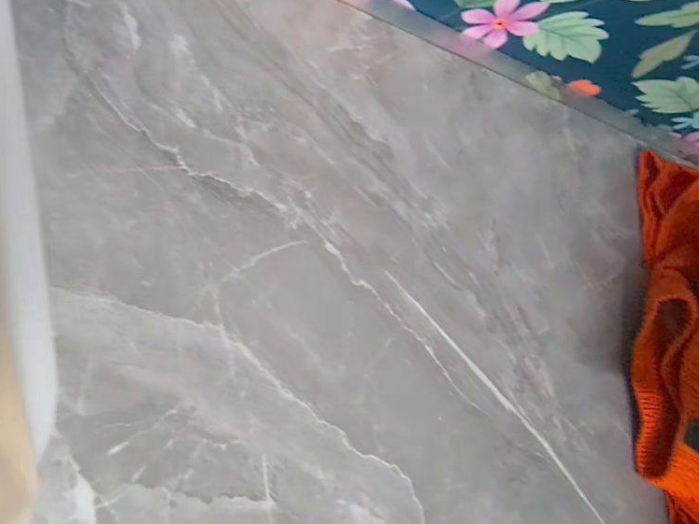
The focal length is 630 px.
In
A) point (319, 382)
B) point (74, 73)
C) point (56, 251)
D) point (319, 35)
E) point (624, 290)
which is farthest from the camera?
point (624, 290)

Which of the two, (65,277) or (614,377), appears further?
(614,377)

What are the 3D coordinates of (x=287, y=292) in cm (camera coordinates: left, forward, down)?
(3.8, 36.9, 1.7)

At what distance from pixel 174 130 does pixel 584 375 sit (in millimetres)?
350

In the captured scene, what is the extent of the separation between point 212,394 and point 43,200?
128mm

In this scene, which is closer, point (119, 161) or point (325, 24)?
point (119, 161)

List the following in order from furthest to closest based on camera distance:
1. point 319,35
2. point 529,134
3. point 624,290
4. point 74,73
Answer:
1. point 624,290
2. point 529,134
3. point 319,35
4. point 74,73

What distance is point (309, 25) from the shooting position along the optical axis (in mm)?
422

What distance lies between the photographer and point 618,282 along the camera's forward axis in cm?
59.1

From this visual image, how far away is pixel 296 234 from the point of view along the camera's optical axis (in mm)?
382

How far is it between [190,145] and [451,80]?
237 mm

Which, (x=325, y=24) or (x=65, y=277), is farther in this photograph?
(x=325, y=24)

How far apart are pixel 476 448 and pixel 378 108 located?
21.2 centimetres

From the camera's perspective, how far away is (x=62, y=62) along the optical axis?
0.297 meters

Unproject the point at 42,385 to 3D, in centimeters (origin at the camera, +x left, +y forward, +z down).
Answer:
(8.9, 17.0, 3.5)

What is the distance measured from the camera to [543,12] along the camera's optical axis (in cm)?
54.8

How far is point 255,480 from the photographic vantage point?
1.097 ft

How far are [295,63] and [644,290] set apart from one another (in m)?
0.353

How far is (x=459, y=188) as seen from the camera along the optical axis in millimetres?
487

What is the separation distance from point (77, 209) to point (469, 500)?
29.0 centimetres

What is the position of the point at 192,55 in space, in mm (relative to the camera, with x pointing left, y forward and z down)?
(91, 354, -114)

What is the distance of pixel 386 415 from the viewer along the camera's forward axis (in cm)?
40.2

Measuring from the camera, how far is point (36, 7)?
11.46 inches
